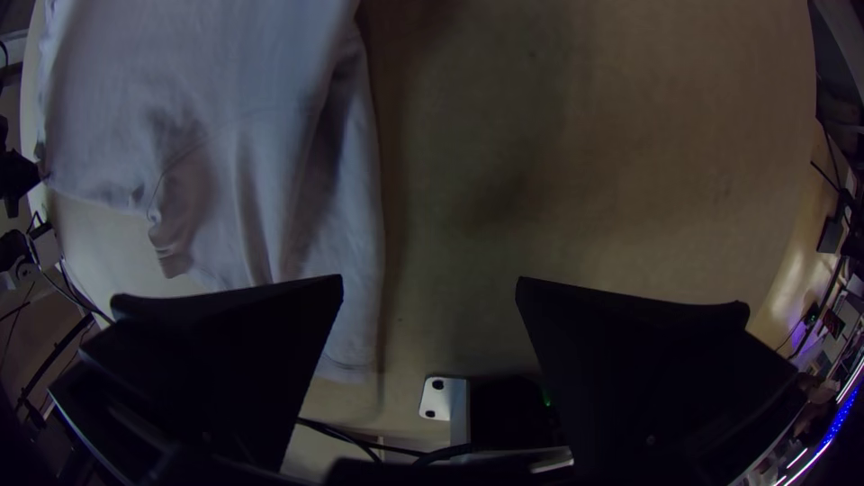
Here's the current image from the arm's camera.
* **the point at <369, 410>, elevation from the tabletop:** 0 centimetres
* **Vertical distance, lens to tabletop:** 13 centimetres
